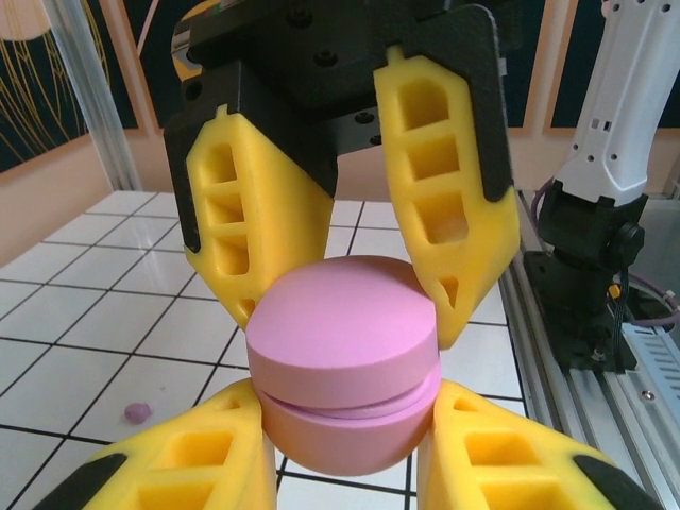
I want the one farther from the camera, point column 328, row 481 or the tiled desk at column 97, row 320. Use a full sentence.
Of point column 328, row 481 and the tiled desk at column 97, row 320, the one with the larger depth is the tiled desk at column 97, row 320.
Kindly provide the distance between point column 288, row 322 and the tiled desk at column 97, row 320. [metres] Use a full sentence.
A string stretched from point column 288, row 322 to the tiled desk at column 97, row 320 would measure 0.505 metres.
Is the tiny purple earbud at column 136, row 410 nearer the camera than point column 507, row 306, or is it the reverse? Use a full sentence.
Between the tiny purple earbud at column 136, row 410 and point column 507, row 306, the one closer to the camera is the tiny purple earbud at column 136, row 410.
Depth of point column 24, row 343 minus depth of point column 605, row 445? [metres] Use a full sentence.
From the camera, point column 24, row 343 is more distant than point column 605, row 445 by 0.134 metres.
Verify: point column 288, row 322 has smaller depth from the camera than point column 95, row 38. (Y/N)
Y
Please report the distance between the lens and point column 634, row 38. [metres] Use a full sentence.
The distance between the lens and point column 634, row 38 is 0.318 metres.
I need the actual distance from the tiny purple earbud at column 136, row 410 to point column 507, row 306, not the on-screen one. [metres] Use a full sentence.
As the crow flies, the tiny purple earbud at column 136, row 410 to point column 507, row 306 is 0.404 metres.
